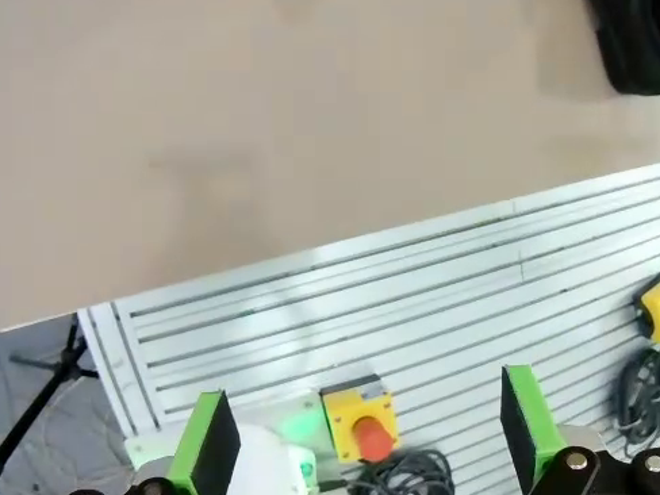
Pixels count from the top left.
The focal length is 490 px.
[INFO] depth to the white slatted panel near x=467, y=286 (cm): 59
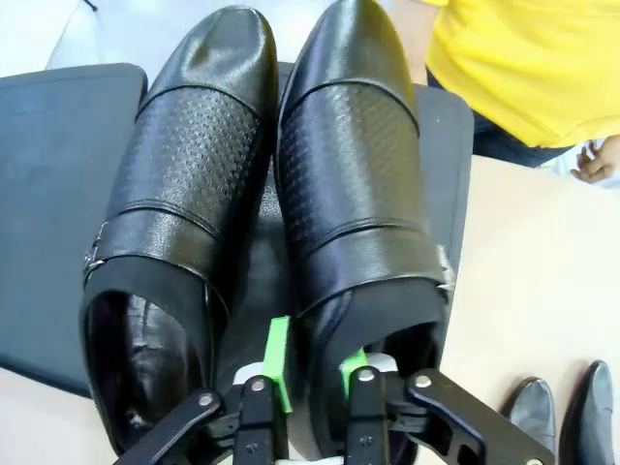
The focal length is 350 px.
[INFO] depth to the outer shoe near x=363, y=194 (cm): 13
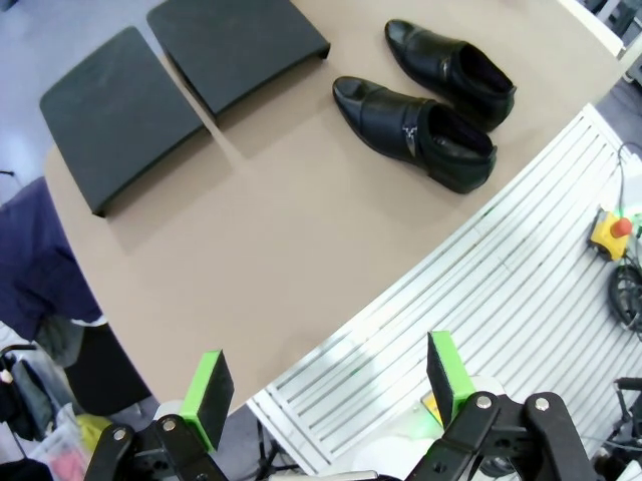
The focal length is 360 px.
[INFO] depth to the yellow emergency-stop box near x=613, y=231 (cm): 58
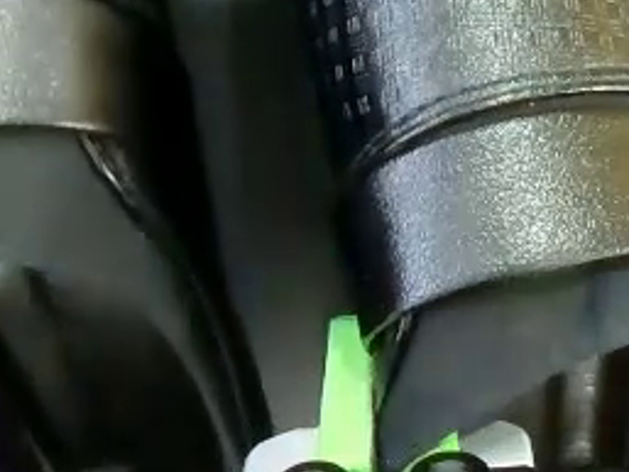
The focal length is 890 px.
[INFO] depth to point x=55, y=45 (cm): 13
